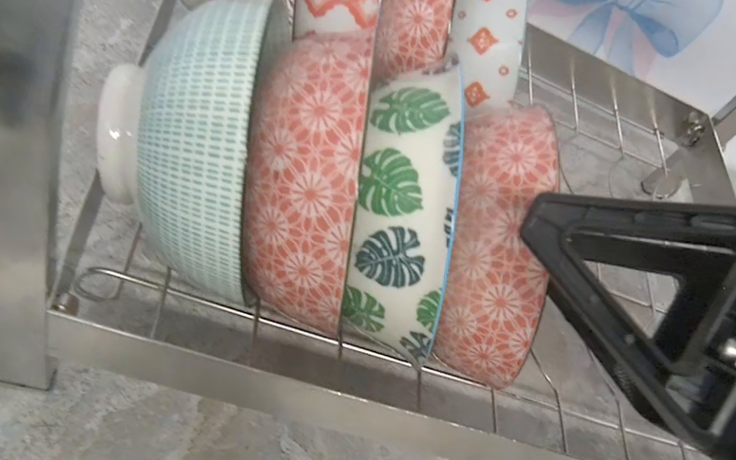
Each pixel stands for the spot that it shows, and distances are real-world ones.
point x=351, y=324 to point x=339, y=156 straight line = 69 millimeters
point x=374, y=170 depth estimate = 226 millimeters
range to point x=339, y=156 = 211 millimeters
